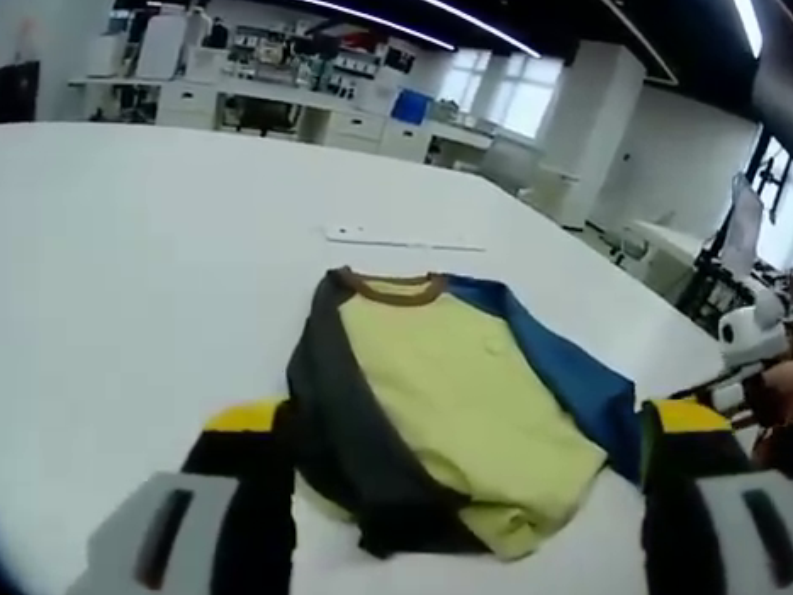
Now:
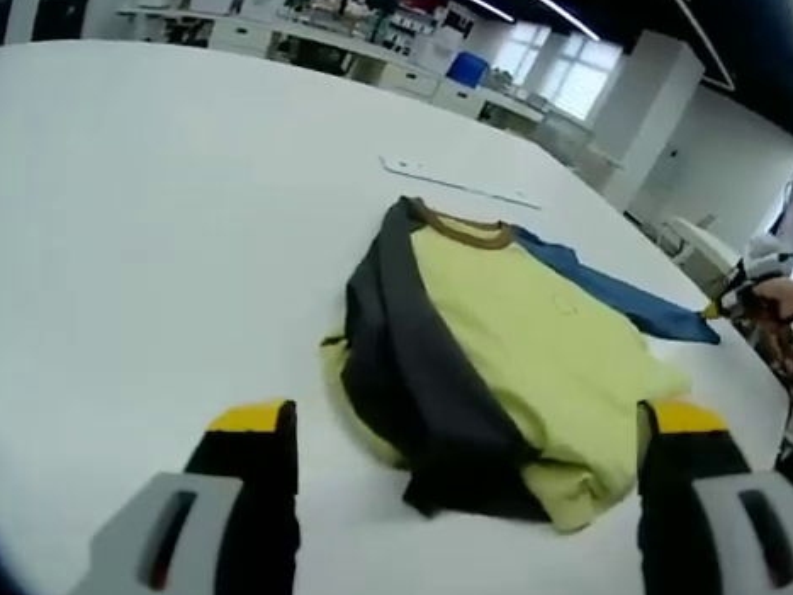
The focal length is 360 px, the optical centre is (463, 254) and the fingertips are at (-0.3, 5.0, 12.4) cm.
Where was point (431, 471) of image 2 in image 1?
[373, 523]
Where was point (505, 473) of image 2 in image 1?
[442, 517]
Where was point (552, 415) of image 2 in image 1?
[476, 464]
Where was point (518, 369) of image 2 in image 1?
[443, 424]
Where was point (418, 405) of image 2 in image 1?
[350, 470]
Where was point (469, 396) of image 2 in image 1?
[395, 460]
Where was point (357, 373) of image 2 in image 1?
[299, 446]
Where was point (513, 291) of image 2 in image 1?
[441, 344]
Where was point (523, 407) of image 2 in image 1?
[446, 461]
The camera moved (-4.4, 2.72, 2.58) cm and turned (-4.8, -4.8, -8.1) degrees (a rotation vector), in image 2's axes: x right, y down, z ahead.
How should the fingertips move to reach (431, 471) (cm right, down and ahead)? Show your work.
Same point in image 1: (373, 523)
Lens distortion: too large to triangulate
Depth ~ 15.3 cm
Right of the camera ~ -1.6 cm
Down from the camera ~ 10.7 cm
Offset = (right, down, depth) - fingertips = (-1.6, 10.7, 15.3) - (-0.3, 5.0, 12.4) = (-1.3, 5.7, 2.9) cm
If I closed now, would that point be between the fingertips? no
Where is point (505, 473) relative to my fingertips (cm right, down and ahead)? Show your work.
Same point in image 1: (442, 517)
Lens distortion: too large to triangulate
Depth ~ 16.5 cm
Right of the camera ~ 2.2 cm
Down from the camera ~ 11.6 cm
Offset = (right, down, depth) - fingertips = (2.2, 11.6, 16.5) - (-0.3, 5.0, 12.4) = (2.5, 6.6, 4.1) cm
If I closed now, would that point be between the fingertips? no
